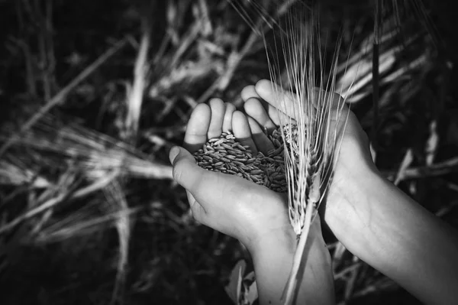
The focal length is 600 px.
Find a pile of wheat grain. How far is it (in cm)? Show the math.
Location: (246, 160)
Endpoints: (194, 153), (284, 163)
Size in the image = √((284 - 194)² + (163 - 153)²) = 91 px
True size ≈ 5.8 cm
Depth = focal length × true size / size in the image = 600 × 5.8 / 91 = 38.2 cm
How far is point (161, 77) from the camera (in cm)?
52.9
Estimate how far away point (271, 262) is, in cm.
33.9
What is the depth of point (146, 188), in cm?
50.9
